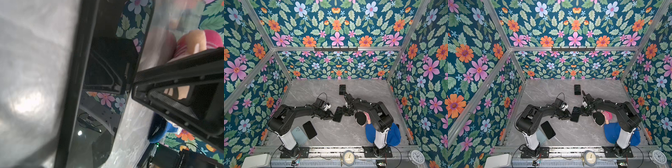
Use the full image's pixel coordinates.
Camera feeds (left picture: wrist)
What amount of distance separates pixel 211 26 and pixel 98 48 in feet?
2.102

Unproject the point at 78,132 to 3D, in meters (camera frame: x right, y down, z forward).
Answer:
(-0.023, 0.032, 0.094)

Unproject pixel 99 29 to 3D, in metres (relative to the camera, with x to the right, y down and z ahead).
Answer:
(-0.008, -0.029, 0.084)

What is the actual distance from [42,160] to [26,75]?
0.055 metres

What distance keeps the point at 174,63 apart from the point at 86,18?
0.283ft

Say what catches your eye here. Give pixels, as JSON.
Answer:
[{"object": "dark case", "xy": [74, 56]}]

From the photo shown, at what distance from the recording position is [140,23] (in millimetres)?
126

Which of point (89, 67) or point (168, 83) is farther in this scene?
point (168, 83)

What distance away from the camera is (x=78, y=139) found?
9.4cm

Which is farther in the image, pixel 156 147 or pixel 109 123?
pixel 156 147

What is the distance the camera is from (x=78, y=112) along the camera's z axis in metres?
0.088

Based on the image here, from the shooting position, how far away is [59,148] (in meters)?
0.089

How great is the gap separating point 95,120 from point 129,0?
8.2 cm

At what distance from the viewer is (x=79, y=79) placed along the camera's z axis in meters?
0.083

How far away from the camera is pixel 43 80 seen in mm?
66

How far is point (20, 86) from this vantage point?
5.6 centimetres

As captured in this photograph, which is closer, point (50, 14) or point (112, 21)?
point (50, 14)

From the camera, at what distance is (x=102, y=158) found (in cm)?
14.1
